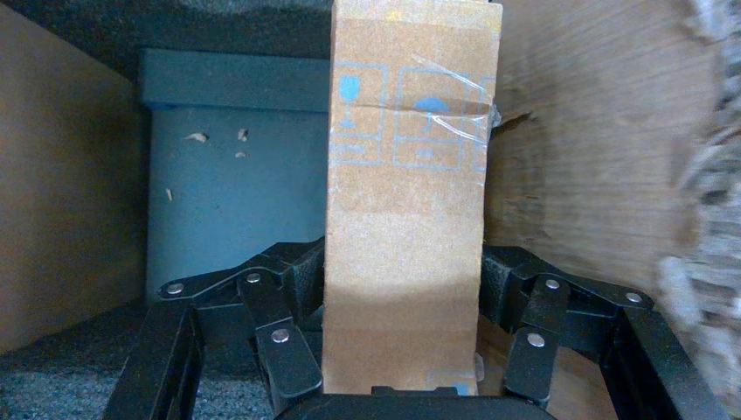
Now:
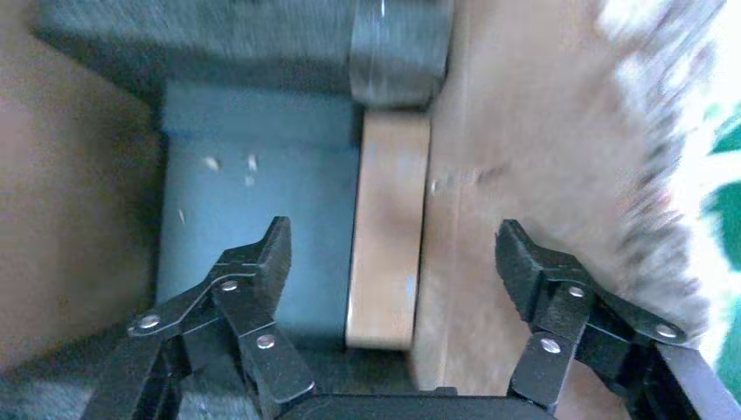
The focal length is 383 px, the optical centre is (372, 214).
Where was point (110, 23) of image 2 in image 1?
out of view
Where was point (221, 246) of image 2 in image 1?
[213, 225]
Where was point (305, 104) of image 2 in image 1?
[295, 69]
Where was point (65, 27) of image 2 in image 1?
out of view
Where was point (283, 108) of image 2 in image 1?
[272, 74]
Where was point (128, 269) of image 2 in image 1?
[116, 252]
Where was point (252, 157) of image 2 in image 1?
[242, 131]
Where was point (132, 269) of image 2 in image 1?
[120, 252]
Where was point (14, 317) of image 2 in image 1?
out of view
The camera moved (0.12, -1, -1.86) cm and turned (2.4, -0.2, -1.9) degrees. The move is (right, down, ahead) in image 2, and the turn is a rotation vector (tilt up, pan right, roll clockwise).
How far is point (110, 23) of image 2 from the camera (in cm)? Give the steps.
In image 1: out of view, so can't triangulate
Estimated depth ≈ 23.8 cm
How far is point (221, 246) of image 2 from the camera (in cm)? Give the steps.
In image 1: (213, 225)
Lens distortion: small
Corrected for the turn = (213, 225) rotated by (-2.4, 0.2, 1.9) degrees = (214, 236)
Disparity in y = 236 − 246 = -10 px
Pixels from centre = 236 − 214 = 22 px
Depth = (focal length × move down − pixels from centre × move ahead) / disparity = (383 × (-1) − 22 × (-1.86)) / (-10) = (-383 − (-40.92)) / (-10) = -342.08 / (-10) = 34.2 cm
